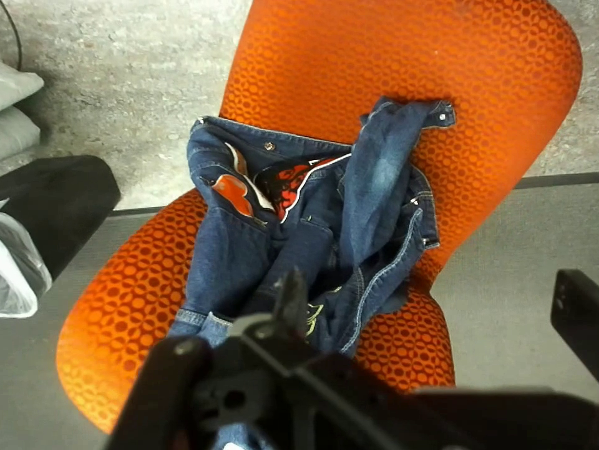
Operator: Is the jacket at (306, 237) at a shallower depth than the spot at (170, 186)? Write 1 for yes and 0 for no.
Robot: 1
